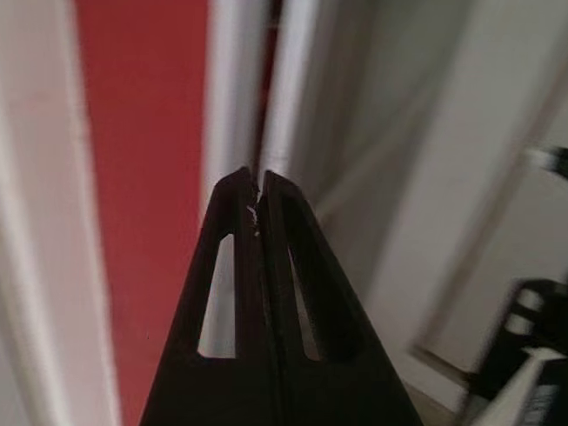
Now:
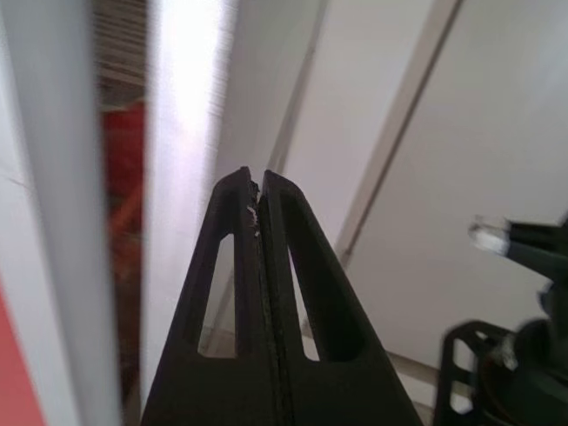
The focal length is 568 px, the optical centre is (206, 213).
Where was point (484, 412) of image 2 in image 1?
[537, 337]
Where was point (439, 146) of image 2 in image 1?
hidden
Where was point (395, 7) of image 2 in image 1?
[533, 27]
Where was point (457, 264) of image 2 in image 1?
out of view
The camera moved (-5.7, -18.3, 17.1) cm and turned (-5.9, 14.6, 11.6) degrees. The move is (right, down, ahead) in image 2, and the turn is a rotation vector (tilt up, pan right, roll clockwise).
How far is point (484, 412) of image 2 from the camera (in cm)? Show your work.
Match in image 1: (537, 337)
Lens distortion: small
With the camera's turn undone = (537, 337) rotated by (5.9, -14.6, -11.6) degrees = (373, 220)
Shift in y = 220 − 412 = -192 px
Pixels from centre = 220 − 213 = 7 px
Depth = (focal length × move down − pixels from centre × move ahead) ÷ shift = (568 × (-18.3) − 7 × 17.1) ÷ (-192) = (-10394.4 − 119.7) ÷ (-192) = -10514.1 ÷ (-192) = 54.8 cm
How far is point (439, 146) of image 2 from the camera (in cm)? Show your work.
Match in image 1: hidden, so can't triangulate
Estimated depth ≈ 94.5 cm
